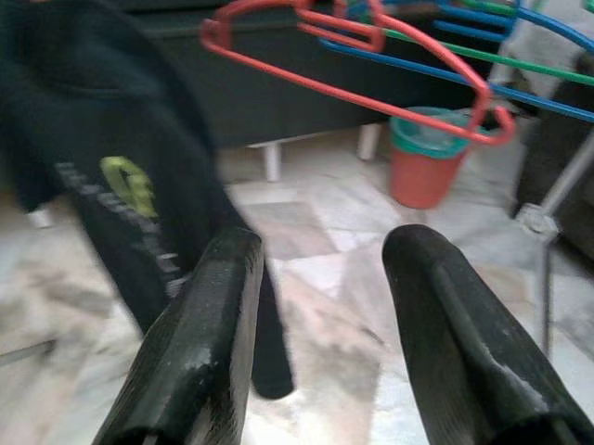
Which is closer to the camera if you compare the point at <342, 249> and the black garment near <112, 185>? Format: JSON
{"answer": "black garment near <112, 185>"}

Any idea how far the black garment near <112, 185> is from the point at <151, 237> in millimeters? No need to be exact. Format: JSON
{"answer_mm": 61}

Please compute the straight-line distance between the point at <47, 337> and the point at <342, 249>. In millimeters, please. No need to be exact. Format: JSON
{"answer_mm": 803}

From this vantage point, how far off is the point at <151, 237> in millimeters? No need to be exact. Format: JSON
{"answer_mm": 377}

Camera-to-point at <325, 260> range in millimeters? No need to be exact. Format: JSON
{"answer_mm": 1124}

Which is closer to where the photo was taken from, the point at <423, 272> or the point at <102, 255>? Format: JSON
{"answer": "point at <423, 272>"}

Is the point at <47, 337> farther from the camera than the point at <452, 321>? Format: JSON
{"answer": true}

